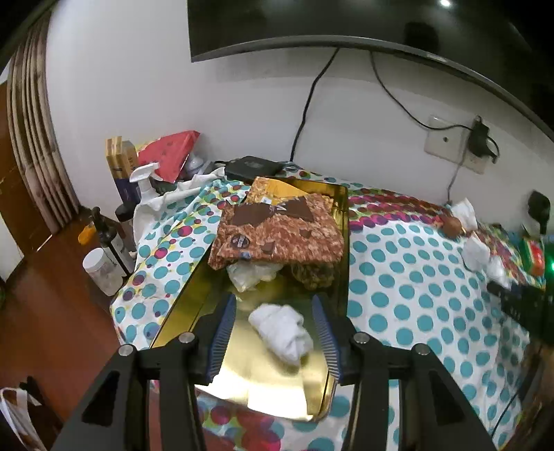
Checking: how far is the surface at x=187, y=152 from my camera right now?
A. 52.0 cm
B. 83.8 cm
A
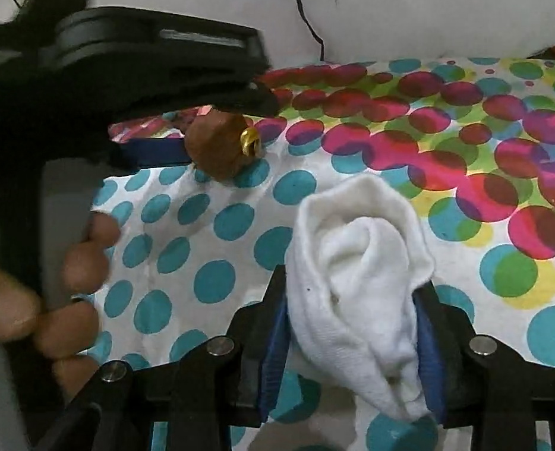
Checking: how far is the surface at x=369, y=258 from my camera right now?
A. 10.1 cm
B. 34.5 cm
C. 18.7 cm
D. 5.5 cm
A
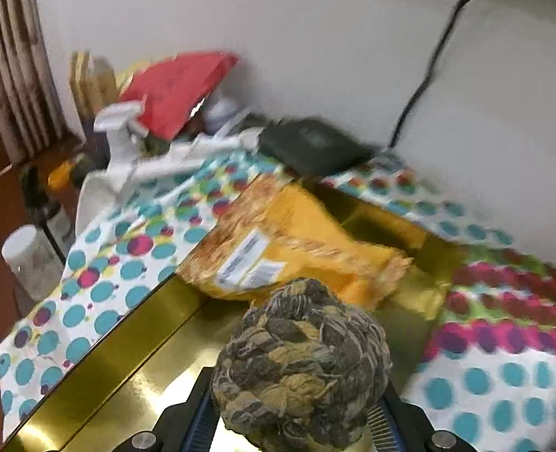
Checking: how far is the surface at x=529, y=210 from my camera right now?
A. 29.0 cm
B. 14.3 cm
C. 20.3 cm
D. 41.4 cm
A
